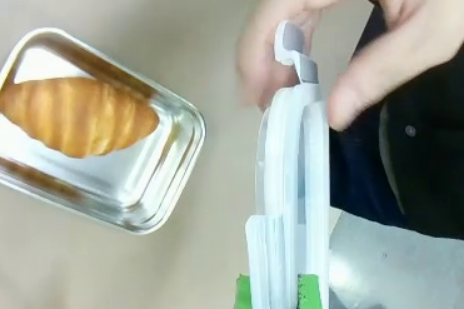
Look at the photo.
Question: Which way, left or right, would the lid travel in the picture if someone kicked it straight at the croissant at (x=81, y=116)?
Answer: Left.

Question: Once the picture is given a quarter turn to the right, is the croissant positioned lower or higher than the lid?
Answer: Higher.

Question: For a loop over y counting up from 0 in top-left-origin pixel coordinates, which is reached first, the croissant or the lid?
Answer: The croissant.

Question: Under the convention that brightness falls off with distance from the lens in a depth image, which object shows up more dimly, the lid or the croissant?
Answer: The croissant.

